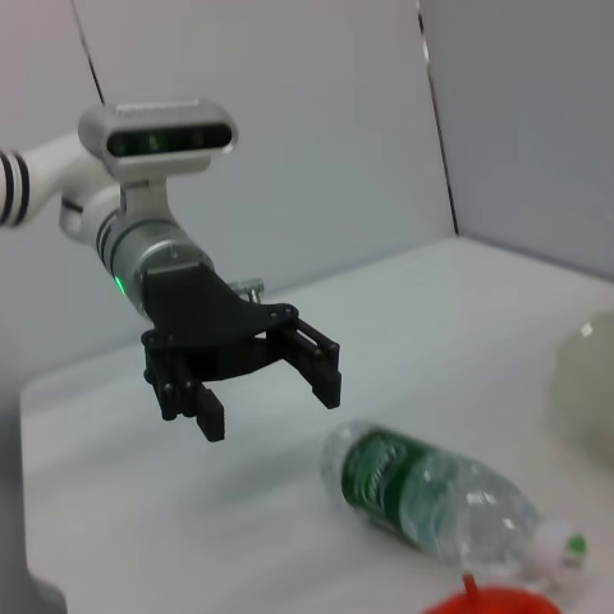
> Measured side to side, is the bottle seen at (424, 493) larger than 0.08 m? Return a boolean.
False
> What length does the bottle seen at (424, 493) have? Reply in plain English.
0.184 m, roughly.
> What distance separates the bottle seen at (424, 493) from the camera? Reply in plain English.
It's 0.460 m away.
